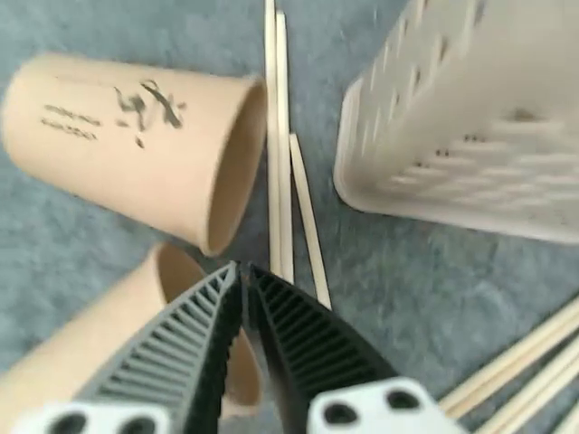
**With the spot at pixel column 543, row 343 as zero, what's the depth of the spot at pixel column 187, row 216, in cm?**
approximately -6.1cm

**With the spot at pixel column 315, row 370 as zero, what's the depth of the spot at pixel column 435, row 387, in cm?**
approximately 9.9cm

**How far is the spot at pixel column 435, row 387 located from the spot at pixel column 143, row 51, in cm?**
approximately 19.9cm

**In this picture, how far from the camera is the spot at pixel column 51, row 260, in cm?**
approximately 18.1cm

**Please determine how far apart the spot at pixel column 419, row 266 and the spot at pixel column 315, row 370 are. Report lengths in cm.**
approximately 11.1cm

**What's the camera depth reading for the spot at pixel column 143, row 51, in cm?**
approximately 18.0cm

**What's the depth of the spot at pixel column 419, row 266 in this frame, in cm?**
approximately 18.4cm

